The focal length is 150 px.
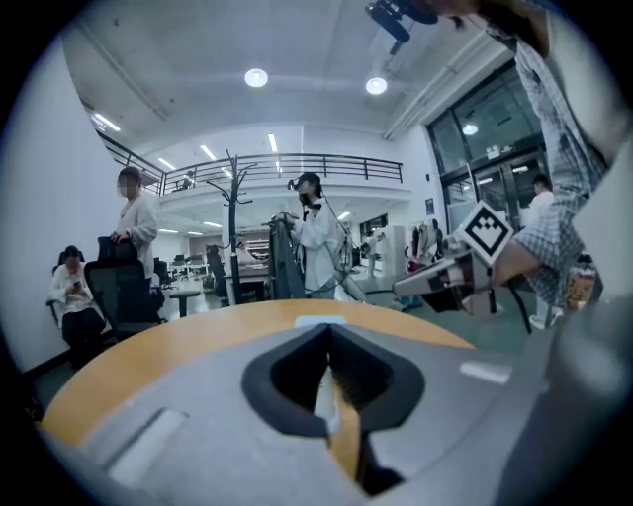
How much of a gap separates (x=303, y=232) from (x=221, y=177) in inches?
149.63

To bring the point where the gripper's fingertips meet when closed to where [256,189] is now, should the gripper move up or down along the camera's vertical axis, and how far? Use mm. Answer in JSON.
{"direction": "up", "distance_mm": 1509}

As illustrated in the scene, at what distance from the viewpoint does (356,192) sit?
355.5 centimetres

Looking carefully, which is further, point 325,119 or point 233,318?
point 325,119

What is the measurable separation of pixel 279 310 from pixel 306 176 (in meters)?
1.011

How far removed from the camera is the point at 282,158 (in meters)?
3.495

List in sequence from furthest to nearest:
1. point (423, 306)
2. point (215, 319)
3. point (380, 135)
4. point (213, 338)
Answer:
point (380, 135)
point (423, 306)
point (215, 319)
point (213, 338)

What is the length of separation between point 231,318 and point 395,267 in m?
4.654

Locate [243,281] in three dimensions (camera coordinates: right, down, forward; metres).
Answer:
(-0.772, 0.301, 1.390)

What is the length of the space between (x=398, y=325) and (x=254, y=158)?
4.442 metres

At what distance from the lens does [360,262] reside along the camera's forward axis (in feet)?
19.185

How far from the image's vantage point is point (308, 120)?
3341 mm

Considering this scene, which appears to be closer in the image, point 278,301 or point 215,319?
point 215,319

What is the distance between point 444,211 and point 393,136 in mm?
2895

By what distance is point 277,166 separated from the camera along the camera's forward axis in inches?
134.72

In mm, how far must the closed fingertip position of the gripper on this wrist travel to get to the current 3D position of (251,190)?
3748

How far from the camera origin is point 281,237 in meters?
0.972

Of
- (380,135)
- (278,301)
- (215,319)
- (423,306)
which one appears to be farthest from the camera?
(380,135)

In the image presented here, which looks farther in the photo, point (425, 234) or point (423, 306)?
point (425, 234)

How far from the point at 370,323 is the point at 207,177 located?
4.876 m

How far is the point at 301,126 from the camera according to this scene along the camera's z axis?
360.5cm

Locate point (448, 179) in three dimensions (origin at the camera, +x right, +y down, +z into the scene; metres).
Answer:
(3.166, -1.785, 2.777)

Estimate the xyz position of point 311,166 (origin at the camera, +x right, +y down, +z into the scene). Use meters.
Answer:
(-0.236, -2.193, 3.518)

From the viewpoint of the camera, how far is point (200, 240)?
4972mm

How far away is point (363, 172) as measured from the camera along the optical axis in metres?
3.807

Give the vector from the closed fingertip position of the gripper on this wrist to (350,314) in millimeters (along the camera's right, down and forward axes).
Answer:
(101, 176, 396)

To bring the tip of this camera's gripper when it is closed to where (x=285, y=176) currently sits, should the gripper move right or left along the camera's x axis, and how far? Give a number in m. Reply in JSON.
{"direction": "left", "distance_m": 0.890}
